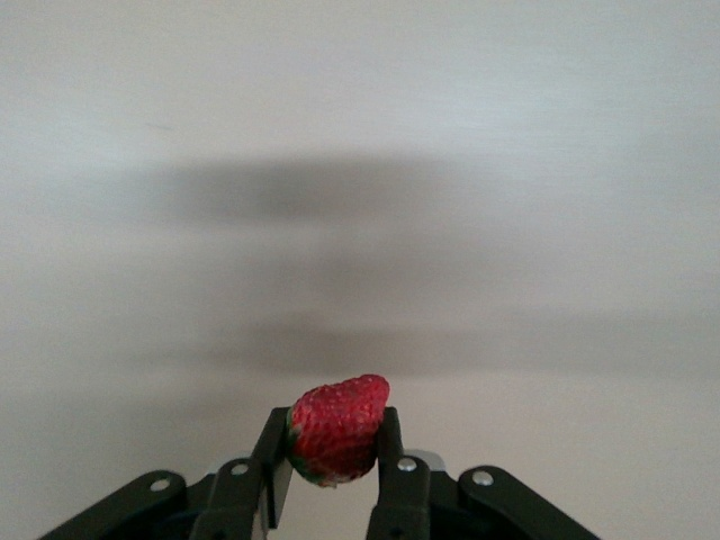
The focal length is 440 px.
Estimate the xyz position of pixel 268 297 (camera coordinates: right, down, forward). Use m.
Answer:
(-0.053, 0.015, 0.246)

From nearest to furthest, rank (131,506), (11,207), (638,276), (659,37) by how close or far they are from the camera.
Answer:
(131,506), (659,37), (638,276), (11,207)

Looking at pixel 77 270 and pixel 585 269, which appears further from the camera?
pixel 77 270

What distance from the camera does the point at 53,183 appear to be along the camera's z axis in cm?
24.3

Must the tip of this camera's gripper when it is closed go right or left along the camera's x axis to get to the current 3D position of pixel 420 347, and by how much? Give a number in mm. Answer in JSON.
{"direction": "right", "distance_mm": 43}

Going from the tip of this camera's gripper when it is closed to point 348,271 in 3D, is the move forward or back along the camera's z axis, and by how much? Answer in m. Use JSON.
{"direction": "forward", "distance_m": 0.074}

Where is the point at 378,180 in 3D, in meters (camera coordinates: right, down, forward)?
(0.008, -0.047, 0.223)

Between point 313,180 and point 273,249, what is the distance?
4.4 cm

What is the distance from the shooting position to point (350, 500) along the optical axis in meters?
0.277

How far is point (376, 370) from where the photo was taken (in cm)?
25.1

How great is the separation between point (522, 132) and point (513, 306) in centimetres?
8.9

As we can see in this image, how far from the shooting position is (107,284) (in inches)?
10.05

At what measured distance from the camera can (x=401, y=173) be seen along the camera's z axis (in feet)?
0.726

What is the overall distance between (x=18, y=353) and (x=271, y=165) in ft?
0.683

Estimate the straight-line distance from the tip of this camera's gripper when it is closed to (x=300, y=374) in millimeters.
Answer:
97

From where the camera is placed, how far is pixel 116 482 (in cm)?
29.2

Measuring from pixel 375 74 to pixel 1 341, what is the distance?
11.05 inches

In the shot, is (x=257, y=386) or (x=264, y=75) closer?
(x=264, y=75)

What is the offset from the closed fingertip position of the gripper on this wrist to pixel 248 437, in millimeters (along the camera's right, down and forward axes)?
(-61, 44, 109)

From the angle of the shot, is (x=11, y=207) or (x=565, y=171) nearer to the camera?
(x=565, y=171)

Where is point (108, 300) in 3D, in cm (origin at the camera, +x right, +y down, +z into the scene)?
(-15.2, 1.7, 25.8)

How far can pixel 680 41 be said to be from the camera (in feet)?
0.633

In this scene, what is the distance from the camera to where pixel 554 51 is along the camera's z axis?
0.199m

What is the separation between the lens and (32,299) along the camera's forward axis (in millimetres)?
264

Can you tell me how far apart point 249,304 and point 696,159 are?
239 millimetres

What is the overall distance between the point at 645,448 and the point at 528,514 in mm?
201

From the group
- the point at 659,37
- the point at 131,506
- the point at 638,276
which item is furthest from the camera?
the point at 638,276
